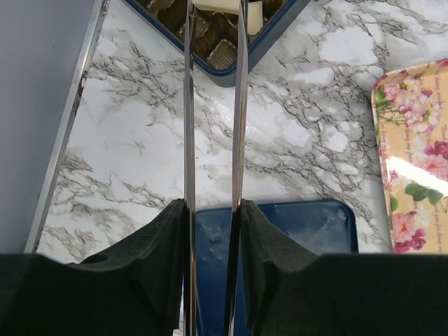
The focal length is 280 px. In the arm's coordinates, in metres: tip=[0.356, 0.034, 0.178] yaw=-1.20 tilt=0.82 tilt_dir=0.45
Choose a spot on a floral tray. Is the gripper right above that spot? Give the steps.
Floral tray: pixel (409, 97)
Spot straight below the gripper: (233, 179)
Gap right in the picture ≈ 0.182 m
Gap up in the picture ≈ 0.085 m
Picture right, in the arm's axes = (cos(yaw), sin(yaw)) = (cos(-1.20), sin(-1.20)) = (0.362, -0.932)
Picture up, in the arm's axes = (-sin(yaw), cos(yaw)) = (0.932, 0.362)
Move = gap right × picture right + gap up × picture up = 0.182 × (0.362, -0.932) + 0.085 × (0.932, 0.362) = (0.145, -0.139) m
Goal = tip + move = (0.356, 0.034) + (0.145, -0.139) = (0.501, -0.105) m
Length of the move = √(0.145² + (-0.139)²) = 0.201 m
Lined up (within 0.02 m)? 0.201 ≥ 0.02, so no
